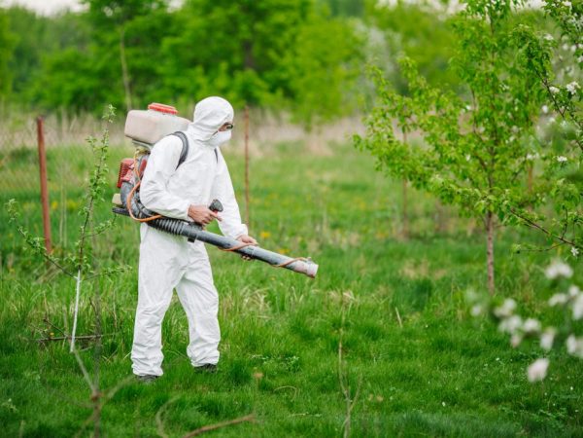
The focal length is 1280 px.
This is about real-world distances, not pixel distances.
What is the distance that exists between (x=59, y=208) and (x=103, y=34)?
157 feet

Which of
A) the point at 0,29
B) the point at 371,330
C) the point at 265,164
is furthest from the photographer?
the point at 0,29

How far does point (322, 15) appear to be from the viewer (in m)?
62.6

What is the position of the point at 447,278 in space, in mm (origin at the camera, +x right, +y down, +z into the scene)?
(1856, 711, 15219)

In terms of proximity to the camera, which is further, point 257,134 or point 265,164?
point 257,134

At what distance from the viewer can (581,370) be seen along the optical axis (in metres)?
10.5

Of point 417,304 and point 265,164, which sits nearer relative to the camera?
point 417,304

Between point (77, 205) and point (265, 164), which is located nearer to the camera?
point (77, 205)

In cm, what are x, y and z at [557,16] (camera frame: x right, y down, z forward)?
(197, -150, 947)

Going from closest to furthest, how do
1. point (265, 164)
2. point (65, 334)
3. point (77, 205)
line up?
point (65, 334), point (77, 205), point (265, 164)

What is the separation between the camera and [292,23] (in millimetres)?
64937

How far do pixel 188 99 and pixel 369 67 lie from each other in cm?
4921

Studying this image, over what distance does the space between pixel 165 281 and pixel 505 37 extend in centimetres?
485

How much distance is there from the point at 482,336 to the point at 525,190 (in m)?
2.74

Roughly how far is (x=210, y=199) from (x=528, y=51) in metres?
2.66

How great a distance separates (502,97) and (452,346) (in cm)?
289

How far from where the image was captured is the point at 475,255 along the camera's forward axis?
17.5 metres

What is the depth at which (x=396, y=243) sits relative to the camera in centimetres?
1877

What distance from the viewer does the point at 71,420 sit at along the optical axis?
25.8 feet

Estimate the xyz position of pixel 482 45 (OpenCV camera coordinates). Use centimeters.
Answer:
(192, -174, 1286)

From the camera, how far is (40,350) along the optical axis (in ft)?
33.3

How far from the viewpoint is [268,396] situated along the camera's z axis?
9.29 m

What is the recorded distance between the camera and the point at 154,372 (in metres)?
9.22
